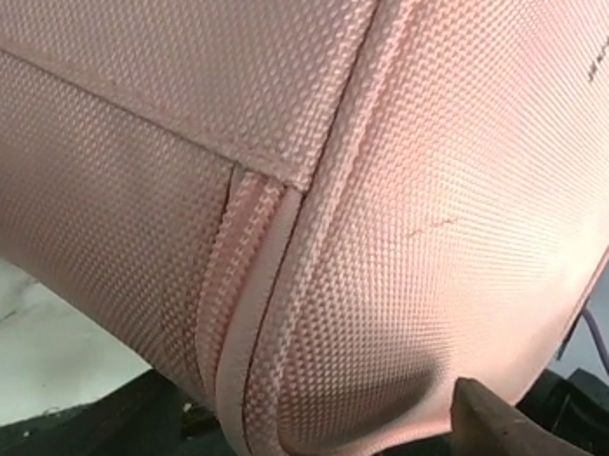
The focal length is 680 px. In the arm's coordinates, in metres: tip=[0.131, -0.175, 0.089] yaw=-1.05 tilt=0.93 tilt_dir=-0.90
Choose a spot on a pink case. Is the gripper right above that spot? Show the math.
Pink case: at (326, 138)
Going straight down, the gripper lands at: (307, 393)
Offset right in the picture: about -0.005 m, ignoring height (the point only appears right of the landing spot because of the viewpoint)
Offset up in the picture: about 0.067 m
Picture right, in the arm's axes = (cos(yaw), sin(yaw)) = (cos(-1.05), sin(-1.05)) = (0.498, -0.867)
Picture up, in the arm's axes = (-sin(yaw), cos(yaw)) = (0.867, 0.498)
Move = offset right * picture right + offset up * picture up = -0.005 * (0.498, -0.867) + 0.067 * (0.867, 0.498) = (0.056, 0.038) m
Goal = tip + move = (0.131, -0.175) + (0.056, 0.038) = (0.187, -0.137) m
Distance to move = sqrt(0.056^2 + 0.038^2) = 0.068 m
Lined up (within 0.02 m)? 0.068 >= 0.02, so no
